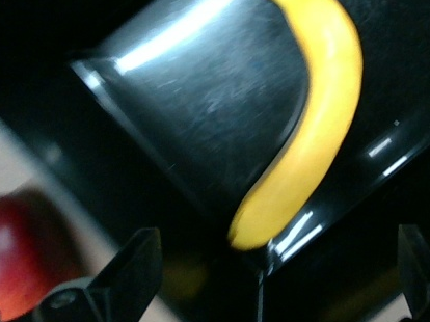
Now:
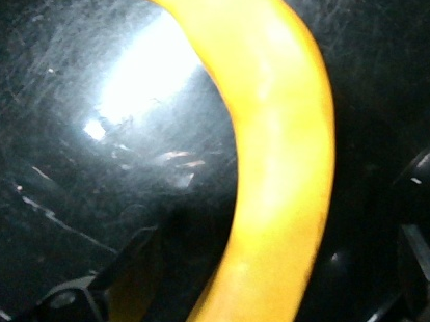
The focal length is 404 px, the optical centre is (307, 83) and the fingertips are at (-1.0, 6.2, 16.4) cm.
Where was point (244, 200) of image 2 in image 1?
[312, 108]
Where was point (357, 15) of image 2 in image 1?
[379, 24]
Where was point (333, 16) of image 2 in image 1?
[365, 22]
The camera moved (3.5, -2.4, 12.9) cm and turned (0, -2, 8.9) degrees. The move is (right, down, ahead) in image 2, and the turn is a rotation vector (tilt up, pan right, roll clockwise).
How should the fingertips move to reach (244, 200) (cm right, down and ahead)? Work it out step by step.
Match in image 1: (312, 108)
Lens distortion: small
Without the rotation = (312, 108) rotated by (0, 2, -8.9) degrees = (330, 106)
Parallax in y = 106 − 200 = -94 px
Pixels from centre = 106 − 83 = 23 px
Depth = (focal length × move down − pixels from centre × move ahead) / parallax = (404 × (-2.4) − 23 × 12.9) / (-94) = (-969.6 − 296.7) / (-94) = -1266.3 / (-94) = 13.5 cm
Right of the camera = (x − centre x) × depth / focal length = (244 − 307) × 13.5 / 404 = -2.1 cm
Down from the camera = (y − centre y) × depth / focal length = (200 − 83) × 13.5 / 404 = 3.9 cm
From the fingertips = (right, down, depth) − fingertips = (-2.1, 3.9, 13.5) − (-1.0, 6.2, 16.4) = (-1.1, -2.3, -2.9) cm
Is that point where the fingertips would close? no
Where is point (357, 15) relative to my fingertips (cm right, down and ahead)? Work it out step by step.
Match in image 1: (379, 24)
Lens distortion: small
Without the rotation = (379, 24) rotated by (0, 2, -8.9) degrees = (383, 12)
Parallax in x = 383 − 357 = 26 px
Pixels from centre = 383 − 307 = 76 px
Depth = (focal length × move right − pixels from centre × move ahead) / parallax = (404 × 3.5 − 76 × 12.9) / 26 = (1414 − 980.4) / 26 = 433.6 / 26 = 16.7 cm
Right of the camera = (x − centre x) × depth / focal length = (357 − 307) × 16.7 / 404 = 2.1 cm
Down from the camera = (y − centre y) × depth / focal length = (15 − 83) × 16.7 / 404 = -2.8 cm
From the fingertips = (right, down, depth) − fingertips = (2.1, -2.8, 16.7) − (-1.0, 6.2, 16.4) = (3.1, -9.0, 0.3) cm
Is that point where the fingertips would close? no
